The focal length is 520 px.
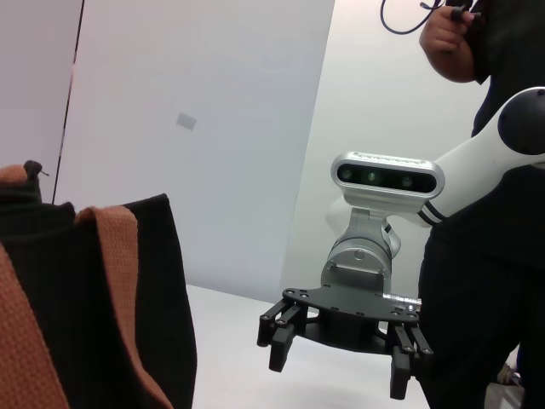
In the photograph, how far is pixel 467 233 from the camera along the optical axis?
92.4cm

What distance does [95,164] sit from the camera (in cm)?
89.9

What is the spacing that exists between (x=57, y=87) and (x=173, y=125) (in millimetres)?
193

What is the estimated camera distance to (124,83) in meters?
0.878

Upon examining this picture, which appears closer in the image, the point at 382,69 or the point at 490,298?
the point at 490,298

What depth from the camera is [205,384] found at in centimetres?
54.3

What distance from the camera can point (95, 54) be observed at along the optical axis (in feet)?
2.872

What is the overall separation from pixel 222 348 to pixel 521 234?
529 mm

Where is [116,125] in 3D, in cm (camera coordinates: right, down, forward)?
(-25.7, -13.8, 88.8)

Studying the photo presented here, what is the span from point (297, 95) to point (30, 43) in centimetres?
41.3

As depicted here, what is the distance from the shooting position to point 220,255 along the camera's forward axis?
90.6 centimetres

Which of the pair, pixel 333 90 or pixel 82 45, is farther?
pixel 333 90

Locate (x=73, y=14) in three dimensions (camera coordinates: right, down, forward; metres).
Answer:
(-0.314, -0.314, 0.852)

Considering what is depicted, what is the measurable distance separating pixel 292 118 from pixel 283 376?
0.439 meters

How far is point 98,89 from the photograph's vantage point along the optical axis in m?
0.882

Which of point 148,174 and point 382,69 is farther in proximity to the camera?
point 382,69

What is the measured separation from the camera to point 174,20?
33.81 inches
